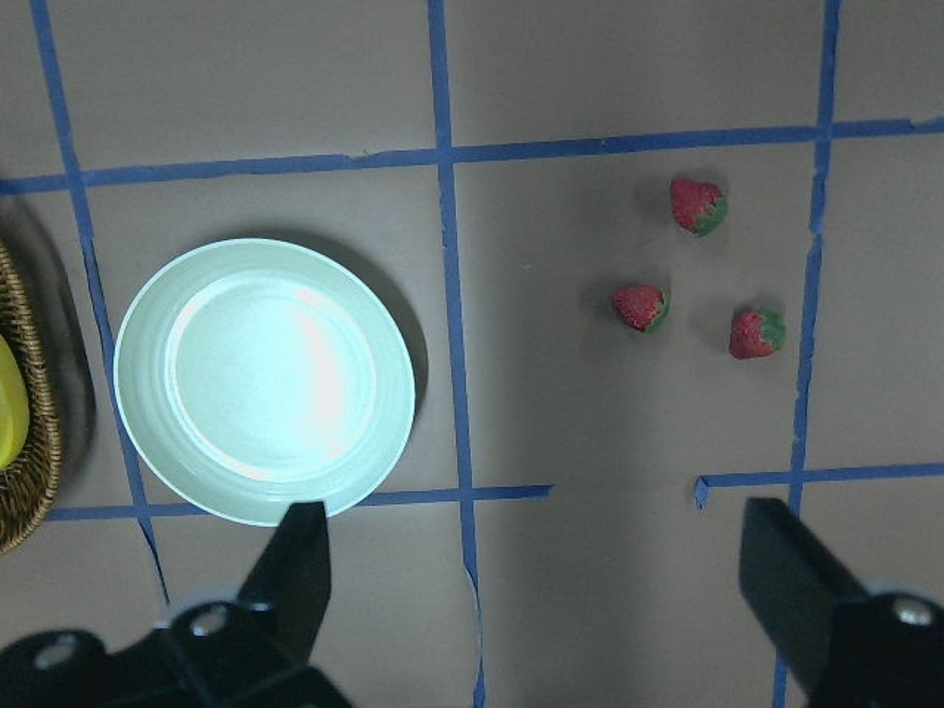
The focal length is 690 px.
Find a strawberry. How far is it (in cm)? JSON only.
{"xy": [699, 205], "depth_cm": 41.6}
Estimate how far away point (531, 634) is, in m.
0.535
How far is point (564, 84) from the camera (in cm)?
42.4
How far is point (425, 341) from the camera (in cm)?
46.9
